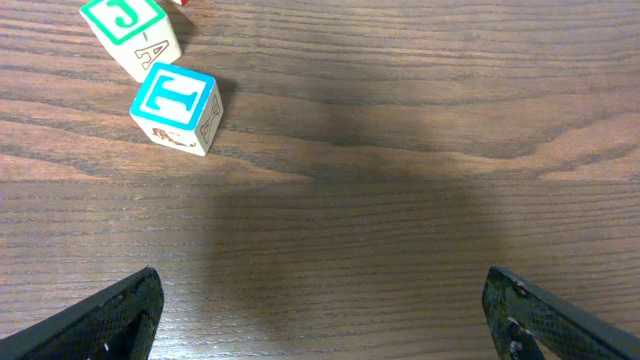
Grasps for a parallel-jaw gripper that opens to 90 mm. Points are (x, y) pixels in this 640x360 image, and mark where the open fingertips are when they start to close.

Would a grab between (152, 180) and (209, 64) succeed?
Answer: Yes

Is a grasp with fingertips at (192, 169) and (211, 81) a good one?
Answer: Yes

